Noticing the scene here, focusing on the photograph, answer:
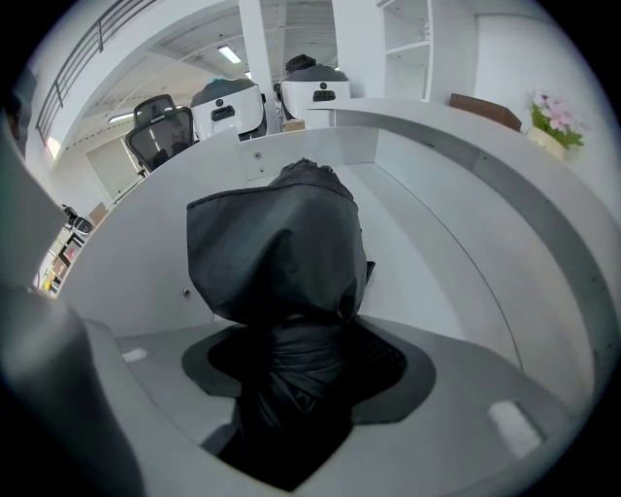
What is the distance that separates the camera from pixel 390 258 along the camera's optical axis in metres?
0.139

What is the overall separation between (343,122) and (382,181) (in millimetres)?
147

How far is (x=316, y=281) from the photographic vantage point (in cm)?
7.8

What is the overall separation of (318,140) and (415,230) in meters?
0.236

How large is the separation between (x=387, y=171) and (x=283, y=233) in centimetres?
29.0

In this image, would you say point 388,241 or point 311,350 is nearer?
point 311,350

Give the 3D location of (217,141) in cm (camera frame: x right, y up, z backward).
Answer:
(-13.6, 15.5, -16.9)

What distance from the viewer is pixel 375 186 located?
8.86 inches

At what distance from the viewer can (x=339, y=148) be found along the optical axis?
262mm

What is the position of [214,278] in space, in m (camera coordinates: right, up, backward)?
(-0.051, -0.018, -0.071)

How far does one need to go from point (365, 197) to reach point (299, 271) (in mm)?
181

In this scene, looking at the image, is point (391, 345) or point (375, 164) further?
point (375, 164)

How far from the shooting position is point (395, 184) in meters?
0.227

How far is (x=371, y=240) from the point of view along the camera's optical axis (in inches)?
6.17

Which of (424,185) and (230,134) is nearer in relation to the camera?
(424,185)

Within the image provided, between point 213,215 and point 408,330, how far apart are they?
131 millimetres

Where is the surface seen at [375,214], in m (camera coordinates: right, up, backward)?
(0.087, 0.042, -0.183)

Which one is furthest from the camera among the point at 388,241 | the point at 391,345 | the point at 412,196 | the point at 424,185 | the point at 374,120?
the point at 374,120

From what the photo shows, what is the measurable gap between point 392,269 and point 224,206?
0.489ft

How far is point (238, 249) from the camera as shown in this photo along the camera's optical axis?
0.073 m

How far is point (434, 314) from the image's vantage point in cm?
9.9

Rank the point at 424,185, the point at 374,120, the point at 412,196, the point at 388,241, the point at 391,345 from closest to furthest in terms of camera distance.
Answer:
the point at 391,345 < the point at 388,241 < the point at 424,185 < the point at 412,196 < the point at 374,120

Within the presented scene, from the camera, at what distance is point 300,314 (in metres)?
0.080
